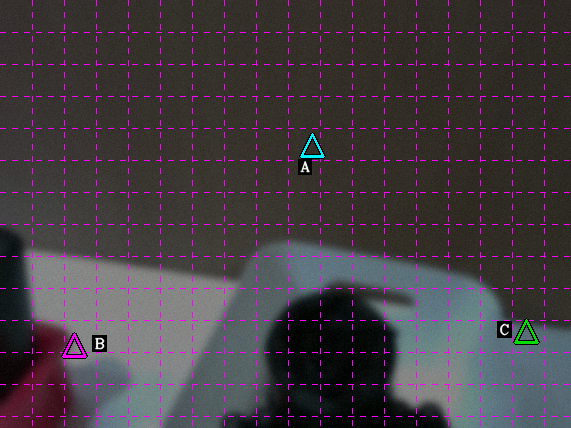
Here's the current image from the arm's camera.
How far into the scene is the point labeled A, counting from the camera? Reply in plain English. The point labeled A has a depth from the camera of 0.417 m.
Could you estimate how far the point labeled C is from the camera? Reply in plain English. From where the picture was taken, the point labeled C is about 0.468 m away.
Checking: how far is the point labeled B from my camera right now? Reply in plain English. The point labeled B has a depth from the camera of 0.438 m.
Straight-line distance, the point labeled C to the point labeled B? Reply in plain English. The 3D distance between the point labeled C and the point labeled B comes to 0.458 m.
